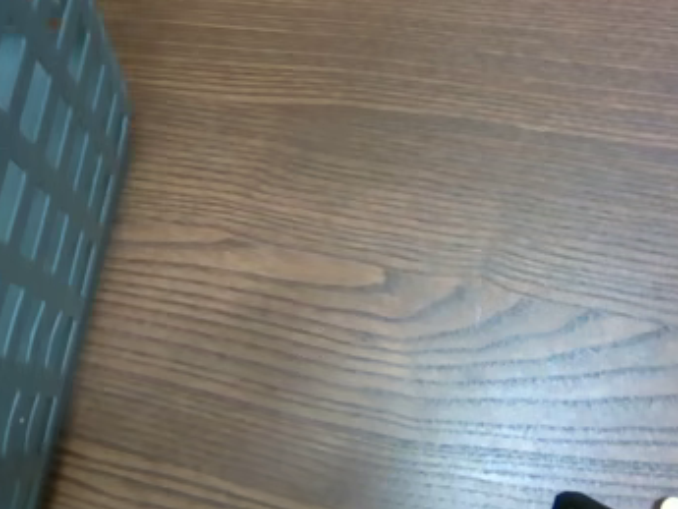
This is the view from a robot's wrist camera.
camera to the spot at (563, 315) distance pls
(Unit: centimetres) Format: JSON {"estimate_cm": 33}
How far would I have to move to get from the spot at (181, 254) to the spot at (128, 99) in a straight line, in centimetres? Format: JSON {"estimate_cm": 9}
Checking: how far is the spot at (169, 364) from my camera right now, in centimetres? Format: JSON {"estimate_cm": 32}
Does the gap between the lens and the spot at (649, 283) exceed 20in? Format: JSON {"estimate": false}
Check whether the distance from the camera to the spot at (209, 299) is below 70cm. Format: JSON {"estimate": true}
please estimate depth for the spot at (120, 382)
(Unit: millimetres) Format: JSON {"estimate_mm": 318}
